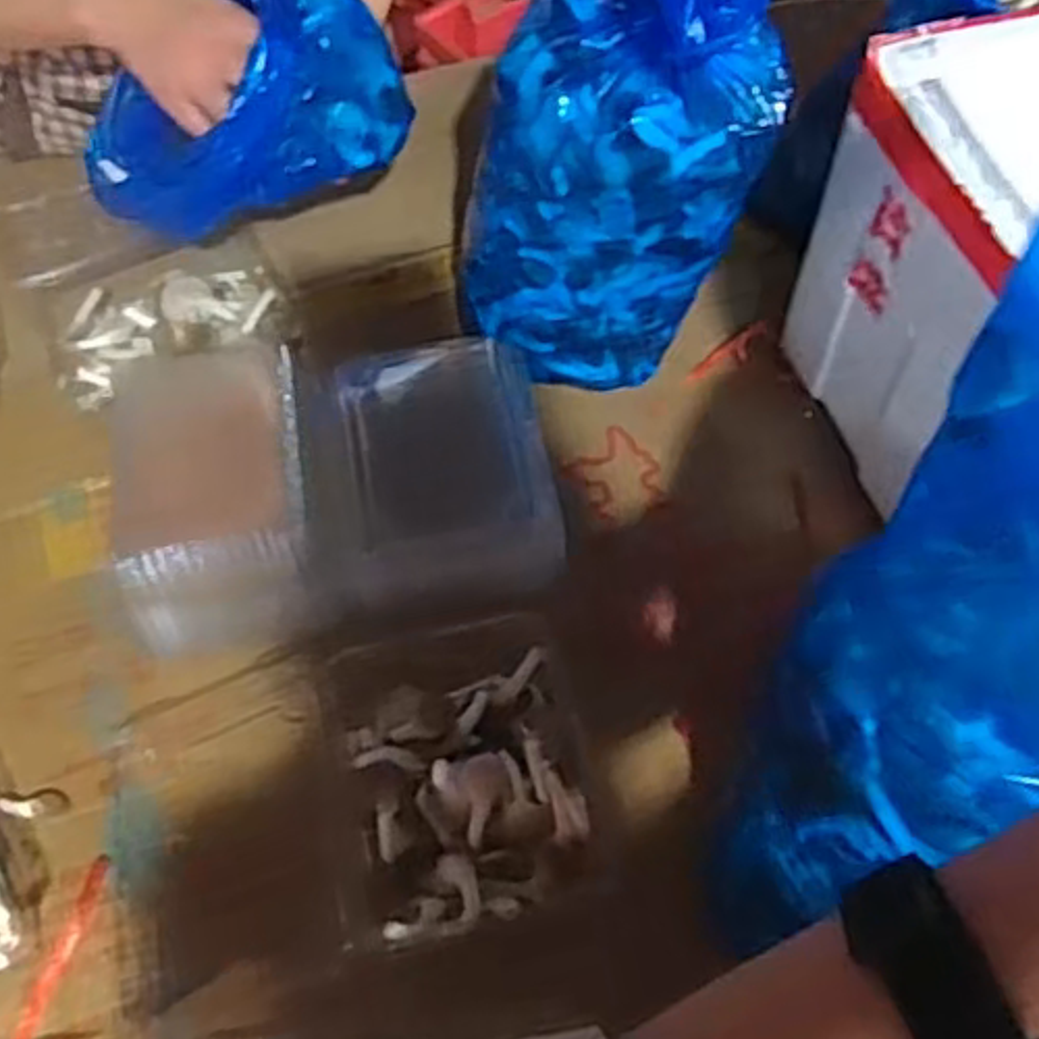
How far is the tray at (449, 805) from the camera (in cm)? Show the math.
Edges: (461, 626), (461, 939)
Real span: about 17.7 cm
Span in the image = 939 - 626 = 313 px
Focal length: about 1190 px
Distance = focal length * real span / span in the image = 1190 * 17.7 / 313 = 67.3 cm
